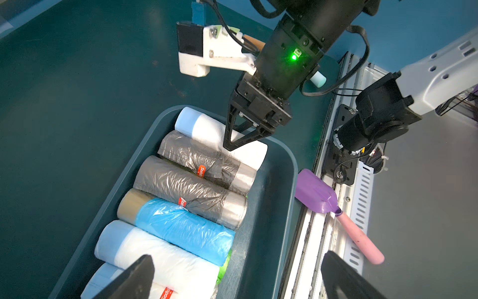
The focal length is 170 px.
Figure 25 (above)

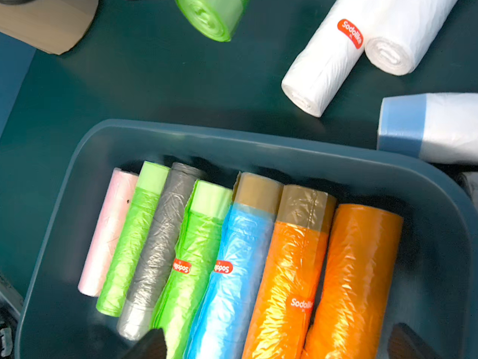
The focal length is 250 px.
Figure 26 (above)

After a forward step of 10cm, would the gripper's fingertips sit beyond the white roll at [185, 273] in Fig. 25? yes
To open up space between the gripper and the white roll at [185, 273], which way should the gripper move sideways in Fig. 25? right
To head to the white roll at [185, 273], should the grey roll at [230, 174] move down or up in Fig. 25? down
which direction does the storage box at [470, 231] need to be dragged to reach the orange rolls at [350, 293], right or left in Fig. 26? left
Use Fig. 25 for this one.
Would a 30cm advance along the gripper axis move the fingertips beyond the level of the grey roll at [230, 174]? yes
